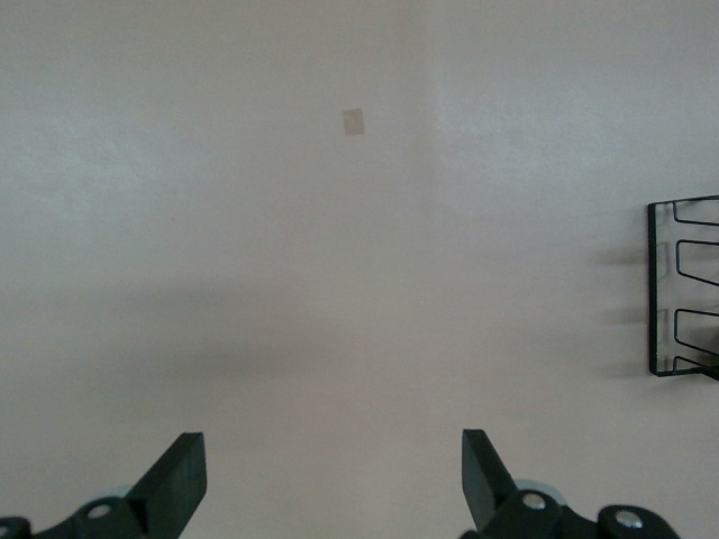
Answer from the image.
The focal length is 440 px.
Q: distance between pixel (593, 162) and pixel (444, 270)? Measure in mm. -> 225
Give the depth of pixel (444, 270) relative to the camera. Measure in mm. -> 550
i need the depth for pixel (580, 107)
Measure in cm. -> 52.1
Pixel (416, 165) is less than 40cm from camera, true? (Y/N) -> N
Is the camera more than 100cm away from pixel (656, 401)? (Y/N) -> N
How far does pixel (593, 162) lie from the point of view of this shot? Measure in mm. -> 531
